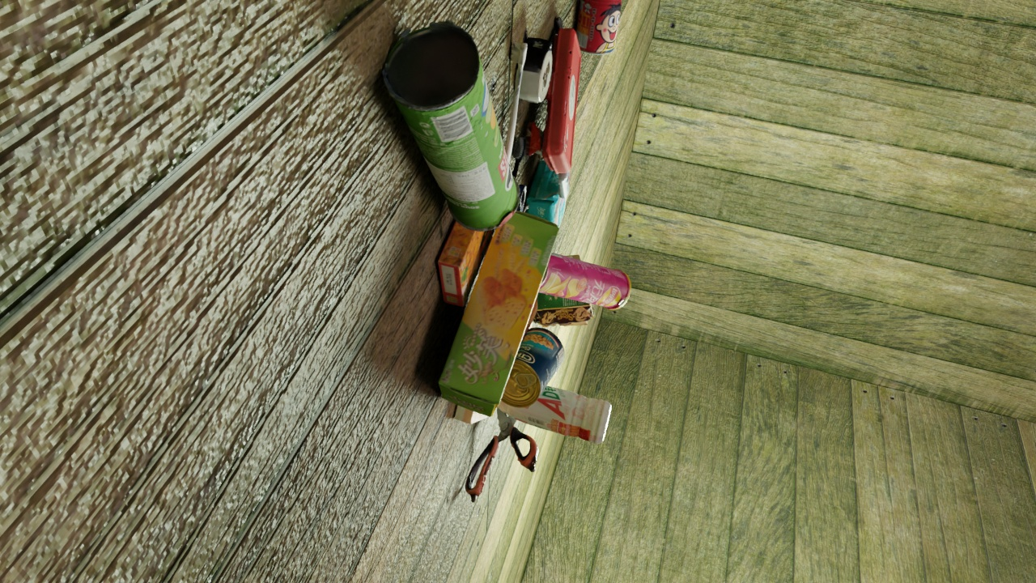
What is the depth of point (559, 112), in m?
1.045
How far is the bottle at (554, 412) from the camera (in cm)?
114.8
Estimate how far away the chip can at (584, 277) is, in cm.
122.9
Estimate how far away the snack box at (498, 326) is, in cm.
85.2
